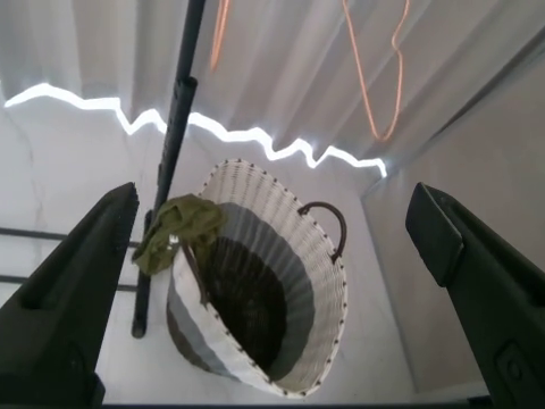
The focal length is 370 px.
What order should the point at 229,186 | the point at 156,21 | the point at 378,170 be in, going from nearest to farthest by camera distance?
the point at 229,186
the point at 156,21
the point at 378,170

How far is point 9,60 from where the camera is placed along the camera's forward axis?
1.157m

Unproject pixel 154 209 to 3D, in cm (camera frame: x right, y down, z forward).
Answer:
(-26.5, 1.2, 81.1)

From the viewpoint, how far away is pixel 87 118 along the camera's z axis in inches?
51.81

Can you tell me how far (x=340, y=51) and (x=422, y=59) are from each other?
11.28 inches

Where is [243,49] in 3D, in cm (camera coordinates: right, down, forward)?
(-9.7, -51.1, 120.9)

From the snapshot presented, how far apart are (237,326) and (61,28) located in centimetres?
109.1

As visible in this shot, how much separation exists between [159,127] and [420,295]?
1128 mm

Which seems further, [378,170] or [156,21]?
[378,170]

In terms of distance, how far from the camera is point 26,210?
107.5 cm

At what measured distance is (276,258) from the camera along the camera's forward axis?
1.026m

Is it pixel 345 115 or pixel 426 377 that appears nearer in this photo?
pixel 426 377

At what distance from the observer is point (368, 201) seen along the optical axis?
1588mm

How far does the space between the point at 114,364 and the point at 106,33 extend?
99.9 centimetres

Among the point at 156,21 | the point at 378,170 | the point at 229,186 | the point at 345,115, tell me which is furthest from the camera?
the point at 378,170

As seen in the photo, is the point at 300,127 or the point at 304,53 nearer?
the point at 304,53

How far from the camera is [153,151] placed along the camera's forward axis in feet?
4.451

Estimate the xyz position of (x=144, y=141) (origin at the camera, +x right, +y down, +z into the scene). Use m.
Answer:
(-0.485, -0.239, 1.364)

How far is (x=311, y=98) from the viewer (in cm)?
137.6

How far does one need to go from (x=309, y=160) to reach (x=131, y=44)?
32.90 inches

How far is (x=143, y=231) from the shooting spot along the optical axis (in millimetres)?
1161

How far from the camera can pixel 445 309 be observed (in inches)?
46.90

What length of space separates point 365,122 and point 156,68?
81.8 centimetres
